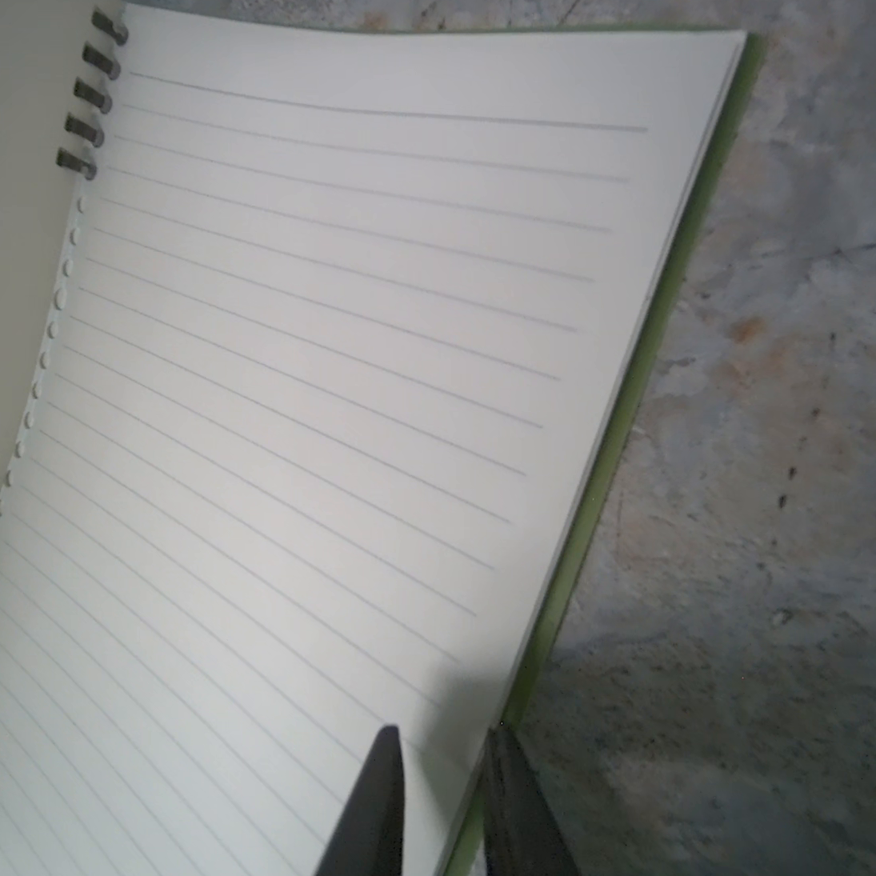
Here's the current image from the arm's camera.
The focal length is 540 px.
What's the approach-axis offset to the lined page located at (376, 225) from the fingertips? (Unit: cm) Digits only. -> 7.3
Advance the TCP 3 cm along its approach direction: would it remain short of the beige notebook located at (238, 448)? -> yes
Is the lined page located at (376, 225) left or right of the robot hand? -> left
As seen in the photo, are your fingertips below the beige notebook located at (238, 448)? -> yes
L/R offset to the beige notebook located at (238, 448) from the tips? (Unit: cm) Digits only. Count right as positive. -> -5.1
